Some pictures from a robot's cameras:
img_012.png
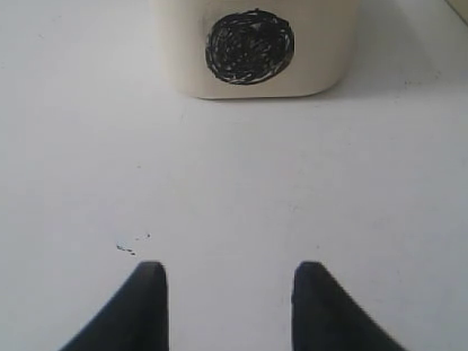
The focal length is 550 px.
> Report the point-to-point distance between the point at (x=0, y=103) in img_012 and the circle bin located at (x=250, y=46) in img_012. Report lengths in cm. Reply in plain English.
The straight-line distance between the point at (x=0, y=103) in img_012 and the circle bin located at (x=250, y=46) in img_012 is 21.8cm.
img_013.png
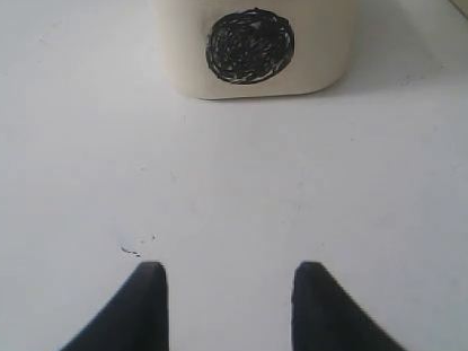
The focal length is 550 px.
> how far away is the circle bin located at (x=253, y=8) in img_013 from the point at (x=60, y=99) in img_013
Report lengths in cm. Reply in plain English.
The point at (x=60, y=99) in img_013 and the circle bin located at (x=253, y=8) in img_013 are 18.4cm apart.
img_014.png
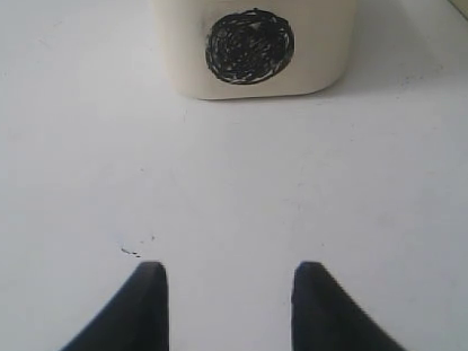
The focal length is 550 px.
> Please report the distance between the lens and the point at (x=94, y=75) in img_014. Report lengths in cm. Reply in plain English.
The distance from the camera to the point at (x=94, y=75) in img_014 comes out to 47.8cm.
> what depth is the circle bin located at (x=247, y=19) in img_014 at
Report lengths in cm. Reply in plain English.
The range from the camera to the circle bin located at (x=247, y=19) in img_014 is 35.9cm.
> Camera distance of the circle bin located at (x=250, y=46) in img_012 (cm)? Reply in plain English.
The circle bin located at (x=250, y=46) in img_012 lies at roughly 41.2cm from the camera.
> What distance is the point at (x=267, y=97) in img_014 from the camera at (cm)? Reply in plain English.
The point at (x=267, y=97) in img_014 lies at roughly 42.4cm from the camera.
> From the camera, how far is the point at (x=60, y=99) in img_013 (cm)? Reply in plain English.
The distance between the lens and the point at (x=60, y=99) in img_013 is 44.5cm.
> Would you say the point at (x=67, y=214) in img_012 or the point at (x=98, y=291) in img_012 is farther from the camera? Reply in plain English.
Of the point at (x=67, y=214) in img_012 and the point at (x=98, y=291) in img_012, the one sitting further away is the point at (x=67, y=214) in img_012.
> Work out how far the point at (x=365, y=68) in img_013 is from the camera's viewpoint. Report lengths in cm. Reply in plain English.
The point at (x=365, y=68) in img_013 lies at roughly 45.1cm from the camera.
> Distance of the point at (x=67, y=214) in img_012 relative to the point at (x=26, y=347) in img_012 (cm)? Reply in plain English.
The segment joining the point at (x=26, y=347) in img_012 and the point at (x=67, y=214) in img_012 has a length of 9.6cm.
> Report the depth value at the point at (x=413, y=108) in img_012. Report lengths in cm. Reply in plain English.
The distance from the camera to the point at (x=413, y=108) in img_012 comes out to 44.3cm.
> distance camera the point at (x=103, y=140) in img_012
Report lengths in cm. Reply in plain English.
From where the picture was taken, the point at (x=103, y=140) in img_012 is about 42.0cm away.
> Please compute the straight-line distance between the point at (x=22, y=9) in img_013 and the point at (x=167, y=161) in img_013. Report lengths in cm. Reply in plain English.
The distance separating the point at (x=22, y=9) in img_013 and the point at (x=167, y=161) in img_013 is roughly 36.2cm.
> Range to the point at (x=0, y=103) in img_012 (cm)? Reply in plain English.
The point at (x=0, y=103) in img_012 appears at a camera distance of 46.4cm.
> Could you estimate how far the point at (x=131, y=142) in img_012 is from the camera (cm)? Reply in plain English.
The estimated depth of the point at (x=131, y=142) in img_012 from the camera is 41.7cm.
